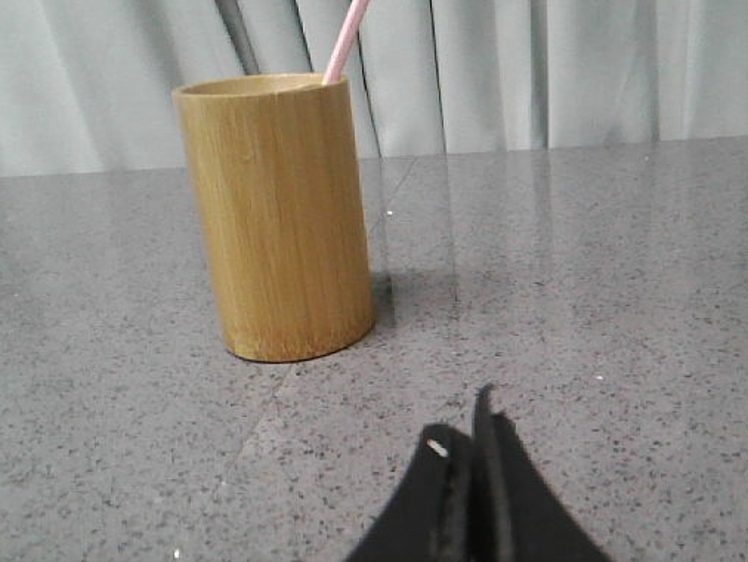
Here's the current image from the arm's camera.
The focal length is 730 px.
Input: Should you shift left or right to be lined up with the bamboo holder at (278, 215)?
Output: Left.
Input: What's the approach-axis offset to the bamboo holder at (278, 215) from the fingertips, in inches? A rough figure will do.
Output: 9 inches.
